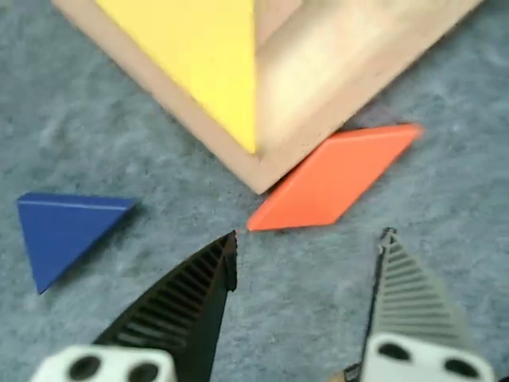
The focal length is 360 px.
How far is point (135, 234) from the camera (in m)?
0.156
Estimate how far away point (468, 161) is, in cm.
13.8
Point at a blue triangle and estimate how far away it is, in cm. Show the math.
Location: (64, 230)
Endpoints: (37, 193), (89, 248)
Apparent size = sqrt((89 - 37)^2 + (248 - 193)^2) = 76 px
True size: about 3.1 cm
Depth = focal length * true size / apparent size = 360 * 3.1 / 76 = 14.7 cm
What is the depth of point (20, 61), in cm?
13.1
